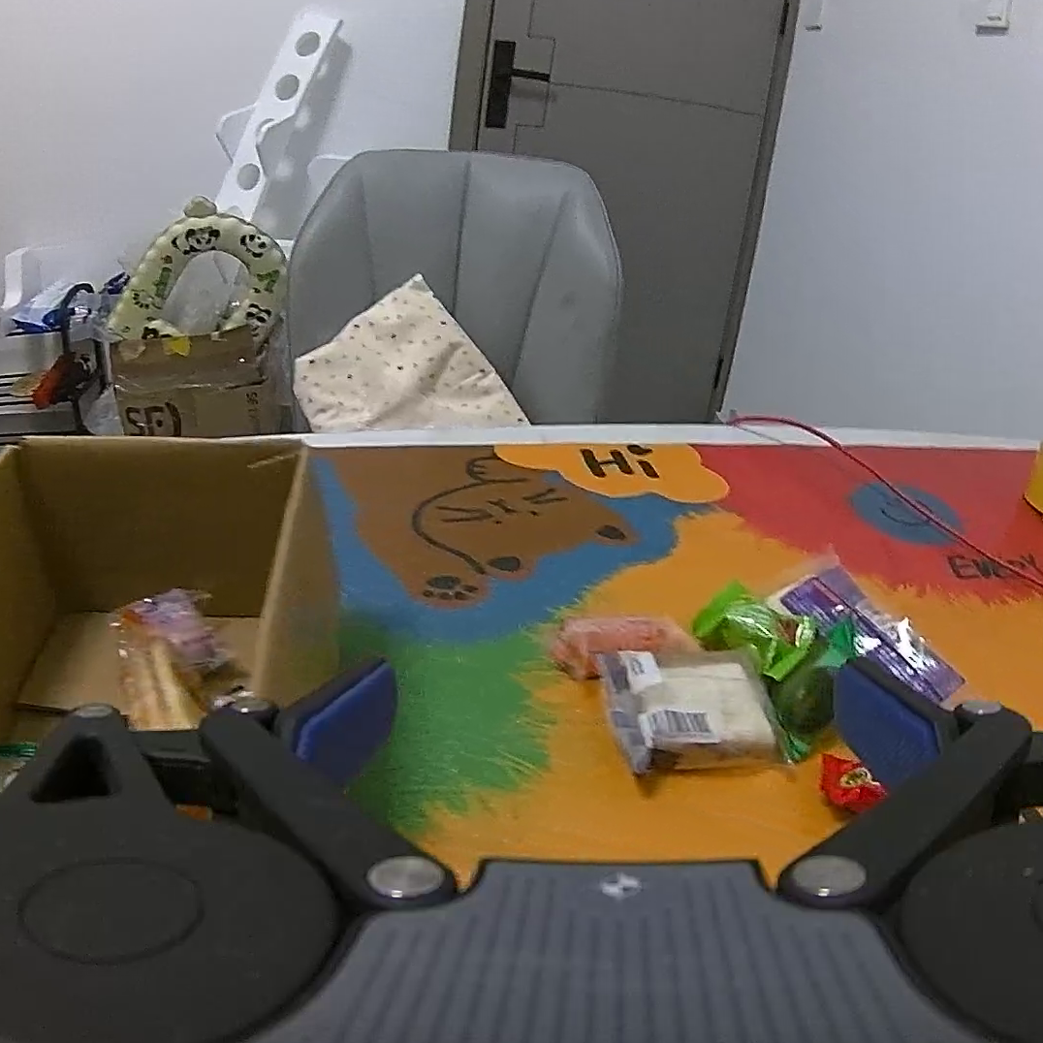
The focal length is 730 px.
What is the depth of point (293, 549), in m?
0.23
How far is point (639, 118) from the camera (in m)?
1.74
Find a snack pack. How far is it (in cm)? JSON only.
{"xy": [166, 661], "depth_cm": 22.2}
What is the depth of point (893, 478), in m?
0.57
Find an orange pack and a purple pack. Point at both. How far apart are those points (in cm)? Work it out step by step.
Orange pack: pixel (619, 641), depth ≈ 33.3 cm
Purple pack: pixel (869, 622), depth ≈ 34.8 cm
Difference across the image ≈ 12.6 cm
Depth difference = 34.8 − 33.3 = 1.5 cm
Distance = √(difference across the image² + depth difference²) = √(12.6² + 1.5²) = 12.7 cm
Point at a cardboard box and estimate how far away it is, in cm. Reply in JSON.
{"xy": [92, 507], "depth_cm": 27.2}
